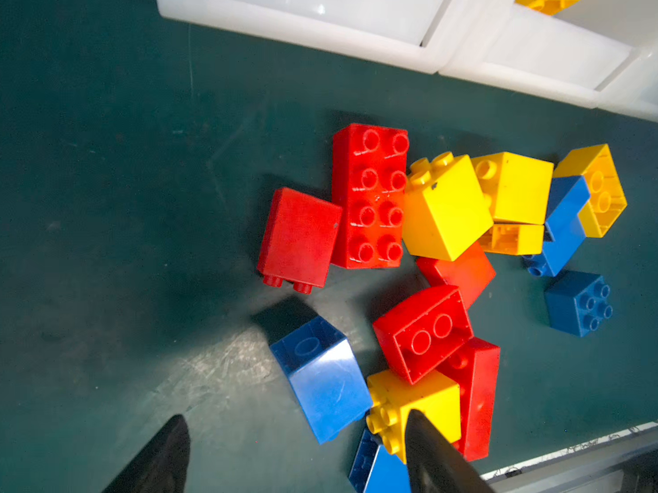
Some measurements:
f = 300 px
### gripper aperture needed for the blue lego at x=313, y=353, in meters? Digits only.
0.031

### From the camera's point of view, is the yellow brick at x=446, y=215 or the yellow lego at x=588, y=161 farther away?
yellow lego

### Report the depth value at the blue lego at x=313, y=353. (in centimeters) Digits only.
13.7

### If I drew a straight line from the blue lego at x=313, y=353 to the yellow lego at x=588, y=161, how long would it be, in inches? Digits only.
8.2

